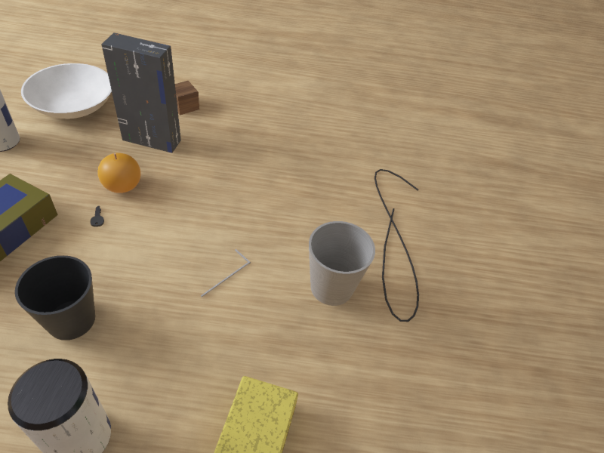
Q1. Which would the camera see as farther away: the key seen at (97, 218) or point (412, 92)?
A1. point (412, 92)

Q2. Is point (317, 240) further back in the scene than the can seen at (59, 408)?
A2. Yes.

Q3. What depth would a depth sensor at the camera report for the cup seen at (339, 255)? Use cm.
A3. 69.1

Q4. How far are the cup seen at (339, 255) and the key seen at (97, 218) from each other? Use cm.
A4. 35.5

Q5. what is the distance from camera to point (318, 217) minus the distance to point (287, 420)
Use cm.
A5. 24.7

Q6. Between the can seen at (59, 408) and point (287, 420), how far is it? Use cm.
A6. 22.3

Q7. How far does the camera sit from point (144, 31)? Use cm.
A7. 109.0

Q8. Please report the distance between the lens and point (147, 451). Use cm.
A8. 53.5

